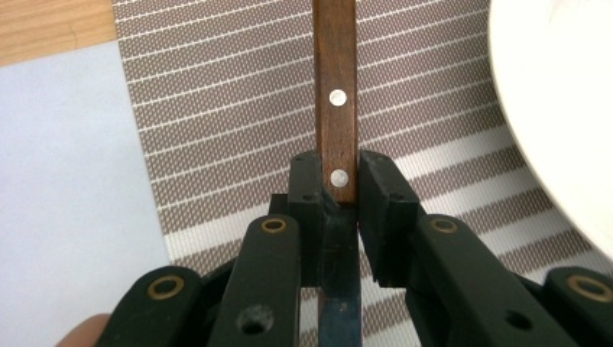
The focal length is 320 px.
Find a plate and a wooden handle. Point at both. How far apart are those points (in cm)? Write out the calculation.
Plate: pixel (550, 33), depth ≈ 14.8 cm
Wooden handle: pixel (341, 112), depth ≈ 9.6 cm
Offset across the image ≈ 11.5 cm
Depth offset = 14.8 - 9.6 = 5.2 cm
Distance = sqrt(offset across the image^2 + depth offset^2) = sqrt(11.5^2 + 5.2^2) = 12.6 cm
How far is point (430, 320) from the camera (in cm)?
6.8
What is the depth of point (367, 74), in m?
0.160
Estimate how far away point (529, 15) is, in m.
0.137
